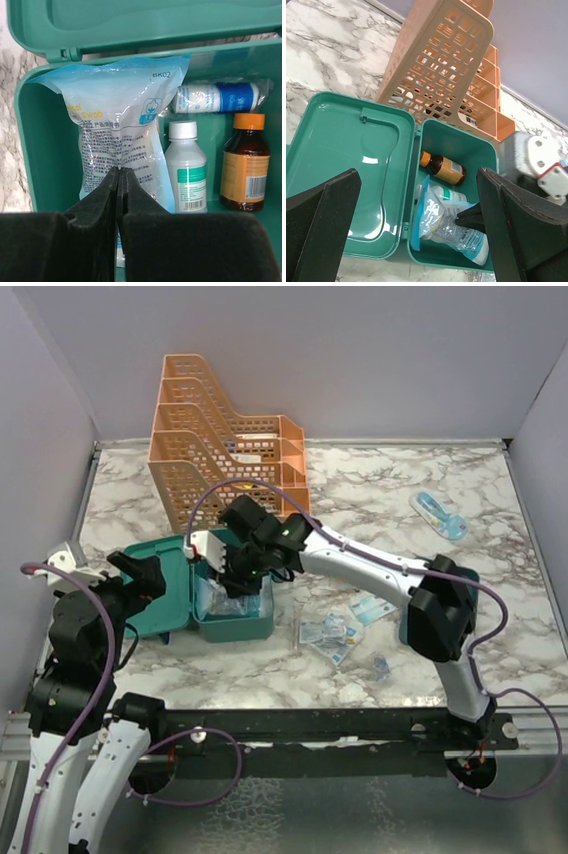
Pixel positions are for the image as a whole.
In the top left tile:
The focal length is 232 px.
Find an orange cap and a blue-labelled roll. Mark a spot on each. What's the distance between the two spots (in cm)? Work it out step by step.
Orange cap: at (249, 122), depth ≈ 22.7 cm
Blue-labelled roll: at (218, 97), depth ≈ 23.1 cm
Gap across the image ≈ 3.9 cm
Depth gap = 23.1 - 22.7 = 0.4 cm
Total distance = sqrt(gap across the image^2 + depth gap^2) = sqrt(3.9^2 + 0.4^2) = 3.9 cm
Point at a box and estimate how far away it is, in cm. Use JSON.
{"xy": [36, 146], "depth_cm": 15.7}
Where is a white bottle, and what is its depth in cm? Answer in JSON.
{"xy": [186, 170], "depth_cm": 22.4}
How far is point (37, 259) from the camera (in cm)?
3.0
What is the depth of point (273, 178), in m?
0.232
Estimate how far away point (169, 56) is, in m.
0.135
